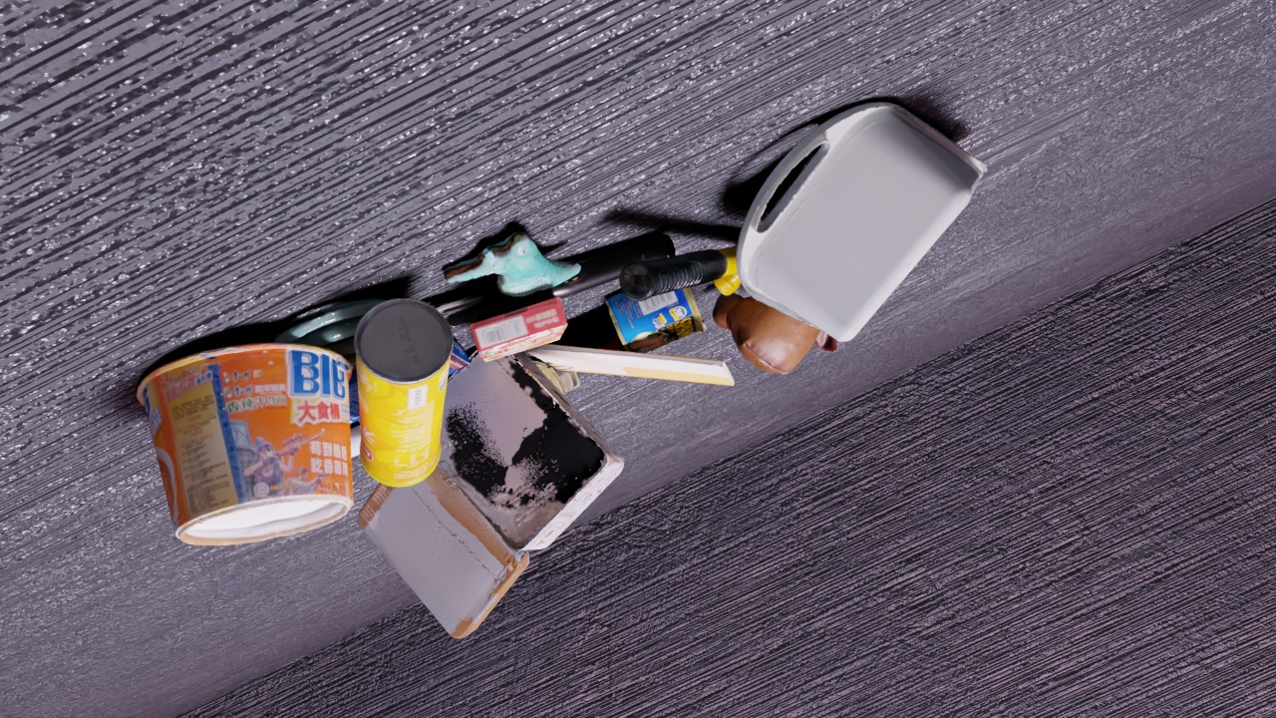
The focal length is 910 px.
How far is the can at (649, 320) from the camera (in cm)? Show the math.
Opposite edges: (611, 321), (703, 321)
Physical span across the view ≈ 9.4 cm
Apparent span = 703 - 611 = 92 px
Distance from the camera = focal length × physical span / apparent span = 910 × 9.4 / 92 = 93.0 cm
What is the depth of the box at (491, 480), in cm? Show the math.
Opposite edges: (564, 394), (397, 572)
Physical span across the view ≈ 24.2 cm
Apparent span = √((564 - 397)² + (572 - 394)²) = 244 px
Distance from the camera = focal length × physical span / apparent span = 910 × 24.2 / 244 = 90.3 cm
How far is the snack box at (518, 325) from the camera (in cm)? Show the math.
Opposite edges: (475, 345), (565, 316)
Physical span across the view ≈ 8.2 cm
Apparent span = √((565 - 475)² + (345 - 316)²) = 95 px
Distance from the camera = focal length × physical span / apparent span = 910 × 8.2 / 95 = 78.5 cm
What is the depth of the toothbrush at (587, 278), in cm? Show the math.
Opposite edges: (448, 321), (671, 240)
Physical span across the view ≈ 20.1 cm
Apparent span = √((671 - 448)² + (321 - 240)²) = 237 px
Distance from the camera = focal length × physical span / apparent span = 910 × 20.1 / 237 = 77.2 cm
